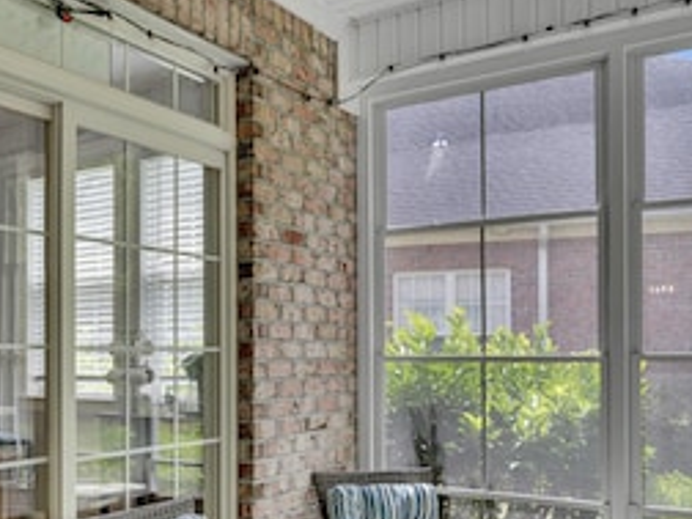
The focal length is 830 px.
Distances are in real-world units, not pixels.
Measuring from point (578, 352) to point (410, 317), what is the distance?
84cm

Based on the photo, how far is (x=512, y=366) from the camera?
13.6 ft

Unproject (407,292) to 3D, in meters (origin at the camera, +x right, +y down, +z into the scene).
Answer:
(0.30, 0.19, 4.47)

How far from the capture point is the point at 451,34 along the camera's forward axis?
4.42 metres

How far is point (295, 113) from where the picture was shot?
161 inches

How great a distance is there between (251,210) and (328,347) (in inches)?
35.1

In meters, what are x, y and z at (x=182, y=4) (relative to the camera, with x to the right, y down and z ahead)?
(-0.66, -0.99, 3.34)

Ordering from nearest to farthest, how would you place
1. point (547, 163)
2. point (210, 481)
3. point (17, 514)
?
point (17, 514) → point (210, 481) → point (547, 163)

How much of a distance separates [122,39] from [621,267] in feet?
7.78

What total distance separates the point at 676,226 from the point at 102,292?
8.12 feet

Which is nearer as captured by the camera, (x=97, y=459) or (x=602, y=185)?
(x=97, y=459)

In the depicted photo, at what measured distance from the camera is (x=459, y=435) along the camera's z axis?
4.21 m

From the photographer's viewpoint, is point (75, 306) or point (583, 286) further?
point (583, 286)

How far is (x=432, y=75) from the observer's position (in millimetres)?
4478

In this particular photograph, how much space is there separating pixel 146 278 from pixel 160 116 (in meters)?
0.64

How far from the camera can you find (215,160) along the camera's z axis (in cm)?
369

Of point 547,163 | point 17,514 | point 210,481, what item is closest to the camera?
point 17,514

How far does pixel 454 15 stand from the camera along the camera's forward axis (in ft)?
14.5

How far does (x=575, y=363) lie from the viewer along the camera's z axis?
13.2 ft

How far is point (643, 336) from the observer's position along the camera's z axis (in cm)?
391

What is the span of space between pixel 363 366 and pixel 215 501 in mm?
1232

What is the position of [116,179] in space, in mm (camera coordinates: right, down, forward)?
(-878, -301, 3109)
